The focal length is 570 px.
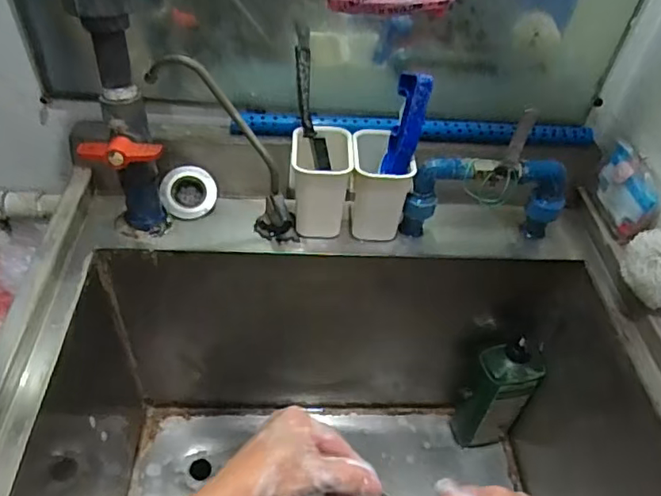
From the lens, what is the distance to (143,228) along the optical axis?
2.266 feet

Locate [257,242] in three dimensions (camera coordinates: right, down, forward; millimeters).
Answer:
(-92, -7, 717)

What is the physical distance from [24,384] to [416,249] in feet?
1.543

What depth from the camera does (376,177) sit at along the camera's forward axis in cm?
65.4

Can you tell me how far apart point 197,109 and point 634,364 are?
2.043 feet

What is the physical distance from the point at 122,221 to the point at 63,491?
19.01 inches

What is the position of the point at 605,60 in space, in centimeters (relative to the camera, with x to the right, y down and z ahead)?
(34.5, -23.5, 70.9)

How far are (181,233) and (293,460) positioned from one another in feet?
1.247

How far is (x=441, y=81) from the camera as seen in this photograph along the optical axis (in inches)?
29.50

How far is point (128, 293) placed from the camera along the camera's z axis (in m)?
1.031

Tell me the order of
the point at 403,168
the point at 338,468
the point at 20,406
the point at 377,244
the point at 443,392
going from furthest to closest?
the point at 443,392 > the point at 377,244 > the point at 403,168 > the point at 20,406 > the point at 338,468

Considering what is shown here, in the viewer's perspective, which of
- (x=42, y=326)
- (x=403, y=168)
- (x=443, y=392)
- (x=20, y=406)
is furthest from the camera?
(x=443, y=392)

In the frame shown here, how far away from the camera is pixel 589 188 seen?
2.493 ft

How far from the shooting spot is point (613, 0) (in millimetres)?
656

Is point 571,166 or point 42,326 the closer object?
point 42,326

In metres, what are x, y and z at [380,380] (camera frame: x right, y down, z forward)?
(0.084, 0.222, 0.946)

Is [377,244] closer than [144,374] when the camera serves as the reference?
Yes

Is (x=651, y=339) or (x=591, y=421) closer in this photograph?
(x=651, y=339)

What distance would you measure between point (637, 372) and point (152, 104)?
26.52 inches

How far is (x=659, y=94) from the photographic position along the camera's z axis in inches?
26.78

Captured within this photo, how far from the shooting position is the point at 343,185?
659mm

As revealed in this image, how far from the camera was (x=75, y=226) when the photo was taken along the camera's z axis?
68.0 cm

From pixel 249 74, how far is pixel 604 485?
0.677 meters
